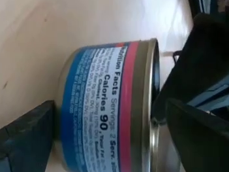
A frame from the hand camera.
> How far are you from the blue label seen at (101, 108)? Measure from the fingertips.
1.1 centimetres
